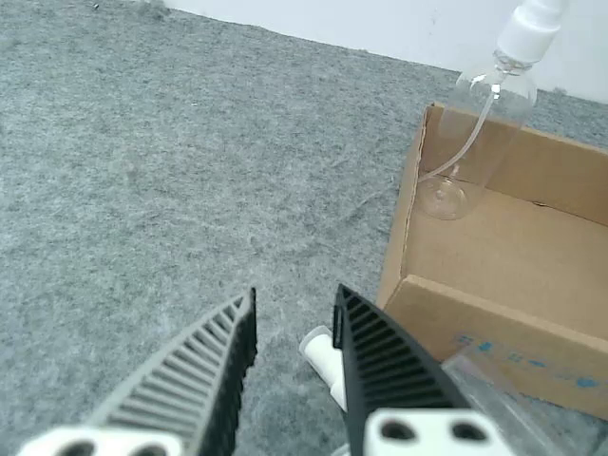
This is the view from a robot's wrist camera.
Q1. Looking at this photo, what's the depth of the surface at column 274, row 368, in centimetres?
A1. Somewhere near 22.5 cm.

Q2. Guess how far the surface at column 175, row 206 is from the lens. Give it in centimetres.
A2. Around 28.3 cm.

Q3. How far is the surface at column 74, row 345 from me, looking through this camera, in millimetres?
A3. I'd say 221 mm.

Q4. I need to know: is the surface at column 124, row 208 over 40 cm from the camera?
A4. No

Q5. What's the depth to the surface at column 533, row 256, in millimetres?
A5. Roughly 314 mm.

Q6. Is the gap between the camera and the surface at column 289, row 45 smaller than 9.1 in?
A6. No

